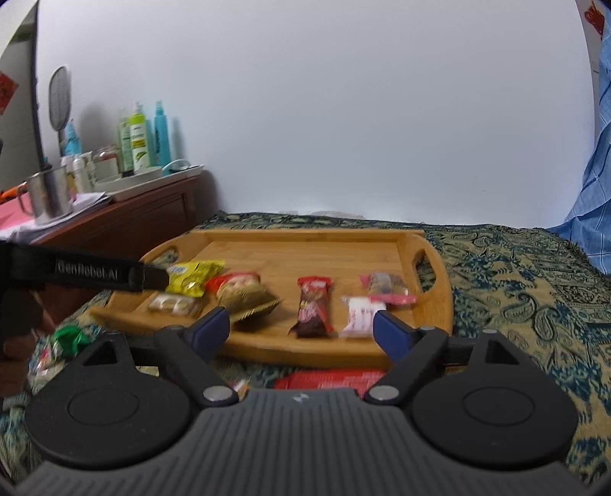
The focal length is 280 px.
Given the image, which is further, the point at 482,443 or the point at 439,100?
the point at 439,100

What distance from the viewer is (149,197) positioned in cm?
51.0

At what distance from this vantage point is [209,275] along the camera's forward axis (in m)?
0.329

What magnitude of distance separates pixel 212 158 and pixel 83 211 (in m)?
0.390

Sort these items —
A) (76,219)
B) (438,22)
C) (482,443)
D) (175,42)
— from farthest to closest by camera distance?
(175,42) → (438,22) → (76,219) → (482,443)

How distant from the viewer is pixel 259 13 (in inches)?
20.71

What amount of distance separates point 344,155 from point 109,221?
1.654 feet

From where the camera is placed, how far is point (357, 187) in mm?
634

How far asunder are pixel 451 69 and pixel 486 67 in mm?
87

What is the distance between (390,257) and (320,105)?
1.321 ft

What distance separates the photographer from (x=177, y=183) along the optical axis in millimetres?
597

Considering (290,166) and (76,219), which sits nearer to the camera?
(76,219)

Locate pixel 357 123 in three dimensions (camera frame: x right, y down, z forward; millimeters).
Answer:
(119, -264, 581)

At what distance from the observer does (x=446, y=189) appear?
0.574 meters

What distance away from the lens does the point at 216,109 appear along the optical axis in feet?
2.160

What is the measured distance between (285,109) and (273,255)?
0.391 m

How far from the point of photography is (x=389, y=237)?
41.3 centimetres

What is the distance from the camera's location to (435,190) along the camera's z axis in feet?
1.912

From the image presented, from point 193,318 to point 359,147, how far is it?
0.501 m

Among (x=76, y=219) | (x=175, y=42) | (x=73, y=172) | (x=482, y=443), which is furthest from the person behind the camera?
(x=175, y=42)

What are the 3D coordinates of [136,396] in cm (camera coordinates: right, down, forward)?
(-3.7, 3.5, 4.9)

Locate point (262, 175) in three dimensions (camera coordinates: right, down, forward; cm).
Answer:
(-10.1, -16.9, 69.1)

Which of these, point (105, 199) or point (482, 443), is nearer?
point (482, 443)
